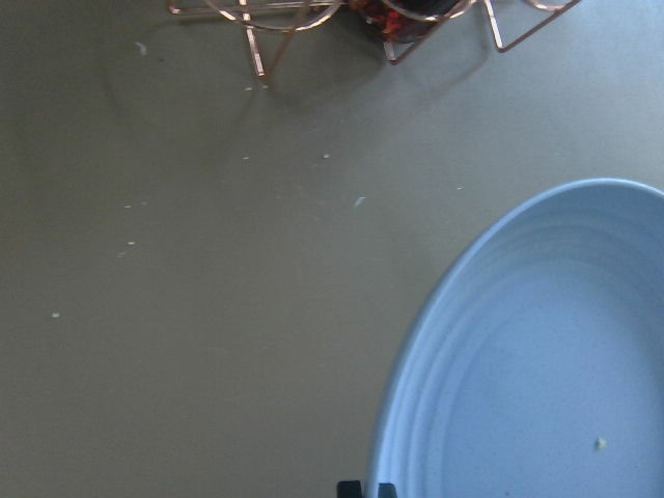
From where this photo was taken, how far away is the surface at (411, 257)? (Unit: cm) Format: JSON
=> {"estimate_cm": 31.0}
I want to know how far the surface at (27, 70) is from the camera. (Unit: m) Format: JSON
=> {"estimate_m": 0.243}
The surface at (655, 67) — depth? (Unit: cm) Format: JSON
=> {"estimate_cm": 40.7}
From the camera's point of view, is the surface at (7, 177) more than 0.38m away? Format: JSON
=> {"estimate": false}
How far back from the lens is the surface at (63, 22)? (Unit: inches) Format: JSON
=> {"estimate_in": 9.9}
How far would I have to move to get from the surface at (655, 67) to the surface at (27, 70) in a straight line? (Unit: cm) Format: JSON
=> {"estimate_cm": 46.3}
